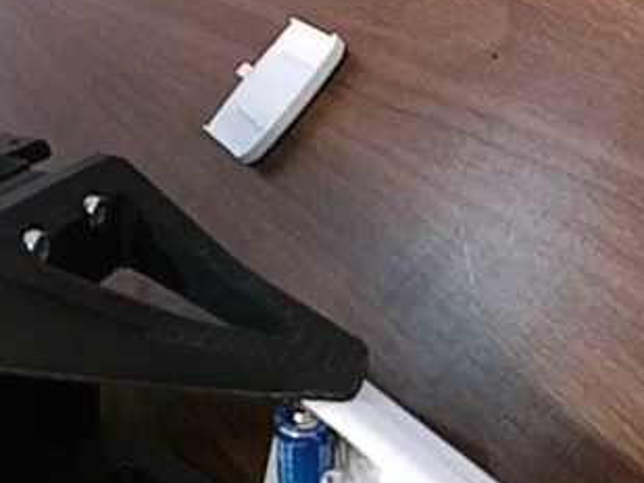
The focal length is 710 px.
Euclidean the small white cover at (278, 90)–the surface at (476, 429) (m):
0.127
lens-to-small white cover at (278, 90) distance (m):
0.225
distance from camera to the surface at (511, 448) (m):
0.143
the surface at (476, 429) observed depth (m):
0.149
